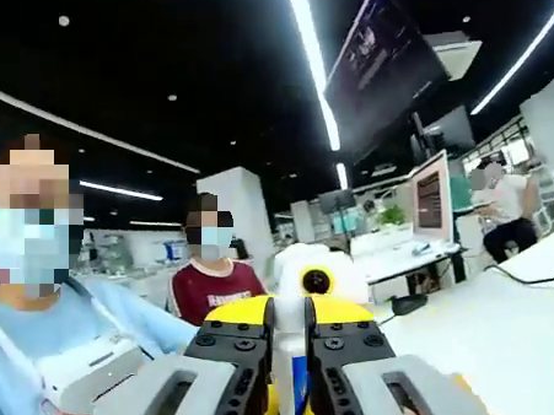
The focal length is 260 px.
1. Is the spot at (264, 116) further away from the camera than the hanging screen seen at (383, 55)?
Yes
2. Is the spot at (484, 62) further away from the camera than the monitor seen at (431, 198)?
Yes
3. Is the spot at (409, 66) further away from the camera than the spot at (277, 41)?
No
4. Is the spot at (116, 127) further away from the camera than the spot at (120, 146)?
No
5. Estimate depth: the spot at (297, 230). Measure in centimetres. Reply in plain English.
The picture puts the spot at (297, 230) at a depth of 585 cm.
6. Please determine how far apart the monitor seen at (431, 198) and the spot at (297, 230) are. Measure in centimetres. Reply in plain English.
The monitor seen at (431, 198) and the spot at (297, 230) sit about 522 cm from each other.
